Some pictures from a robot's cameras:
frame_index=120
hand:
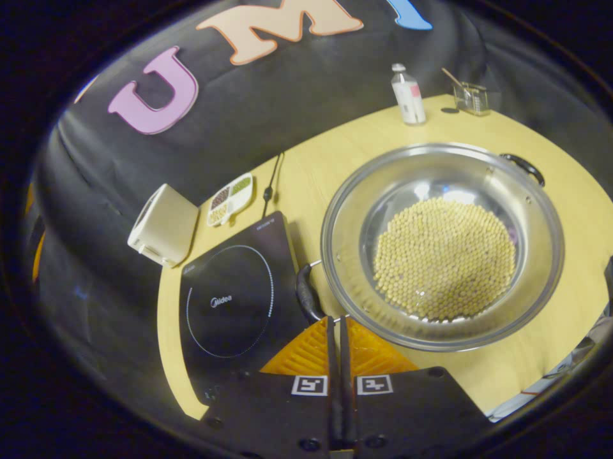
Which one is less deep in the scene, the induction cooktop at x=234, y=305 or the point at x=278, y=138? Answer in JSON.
{"estimate": "induction cooktop at x=234, y=305"}
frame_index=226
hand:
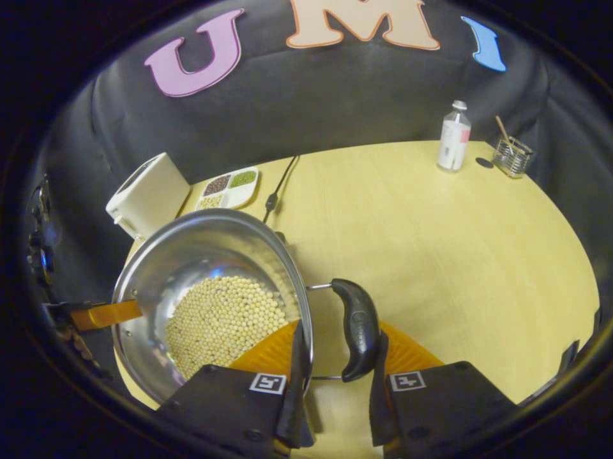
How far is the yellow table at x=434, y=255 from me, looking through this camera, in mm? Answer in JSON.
{"estimate_mm": 260}
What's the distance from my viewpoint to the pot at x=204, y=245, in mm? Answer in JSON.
{"estimate_mm": 231}
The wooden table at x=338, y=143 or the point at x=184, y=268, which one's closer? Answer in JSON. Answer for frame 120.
{"estimate": "point at x=184, y=268"}
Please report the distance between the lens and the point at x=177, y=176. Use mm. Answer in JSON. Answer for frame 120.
{"estimate_mm": 513}
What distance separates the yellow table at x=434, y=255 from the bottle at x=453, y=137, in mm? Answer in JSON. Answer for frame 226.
{"estimate_mm": 282}
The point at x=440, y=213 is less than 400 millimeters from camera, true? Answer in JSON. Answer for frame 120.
{"estimate": true}
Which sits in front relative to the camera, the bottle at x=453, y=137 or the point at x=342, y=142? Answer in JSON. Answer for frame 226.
{"estimate": "bottle at x=453, y=137"}
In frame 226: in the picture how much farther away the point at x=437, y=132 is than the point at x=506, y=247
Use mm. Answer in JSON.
{"estimate_mm": 211}
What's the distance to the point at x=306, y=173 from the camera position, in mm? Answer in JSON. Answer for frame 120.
{"estimate_mm": 460}
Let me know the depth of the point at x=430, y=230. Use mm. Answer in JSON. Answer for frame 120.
{"estimate_mm": 244}
